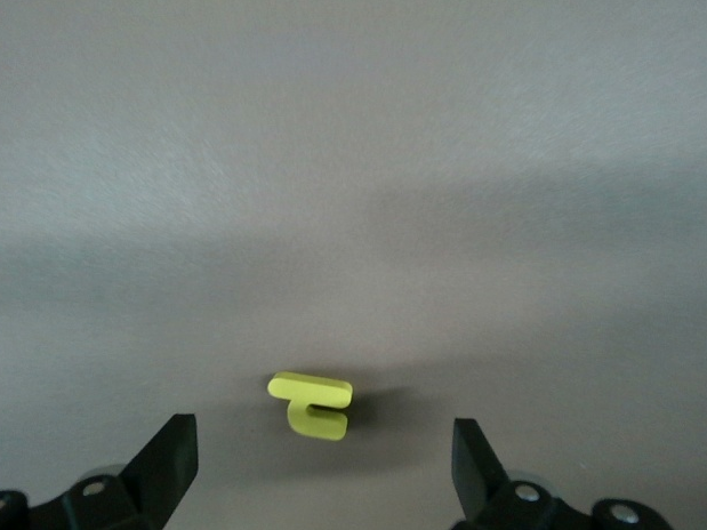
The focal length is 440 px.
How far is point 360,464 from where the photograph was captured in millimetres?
189

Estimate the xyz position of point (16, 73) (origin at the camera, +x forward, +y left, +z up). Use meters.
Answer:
(0.169, 0.129, 0.073)

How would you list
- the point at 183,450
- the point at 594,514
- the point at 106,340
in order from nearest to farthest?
1. the point at 594,514
2. the point at 183,450
3. the point at 106,340

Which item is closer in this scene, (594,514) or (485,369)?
(594,514)

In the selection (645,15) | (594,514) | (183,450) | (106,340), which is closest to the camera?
(594,514)

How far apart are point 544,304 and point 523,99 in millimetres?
79

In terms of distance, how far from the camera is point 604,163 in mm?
167

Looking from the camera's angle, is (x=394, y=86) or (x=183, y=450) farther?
(x=394, y=86)

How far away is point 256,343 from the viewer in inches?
7.17

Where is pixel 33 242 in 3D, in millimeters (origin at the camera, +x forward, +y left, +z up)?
(179, 130, 9)

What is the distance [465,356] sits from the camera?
180mm

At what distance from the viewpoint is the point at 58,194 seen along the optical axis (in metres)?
0.175

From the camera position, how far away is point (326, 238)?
0.174 metres

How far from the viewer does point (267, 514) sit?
19.4 centimetres

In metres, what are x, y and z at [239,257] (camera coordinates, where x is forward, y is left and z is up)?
(0.177, 0.046, 0.003)

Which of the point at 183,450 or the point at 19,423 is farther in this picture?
the point at 19,423

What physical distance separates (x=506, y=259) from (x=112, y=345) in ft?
0.543

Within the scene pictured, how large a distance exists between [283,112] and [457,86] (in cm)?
6.5

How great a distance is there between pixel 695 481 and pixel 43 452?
28.2 centimetres

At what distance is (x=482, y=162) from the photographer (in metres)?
0.168

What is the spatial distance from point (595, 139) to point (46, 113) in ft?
0.690

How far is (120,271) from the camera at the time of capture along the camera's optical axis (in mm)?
179

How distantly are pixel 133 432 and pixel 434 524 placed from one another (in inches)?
5.44
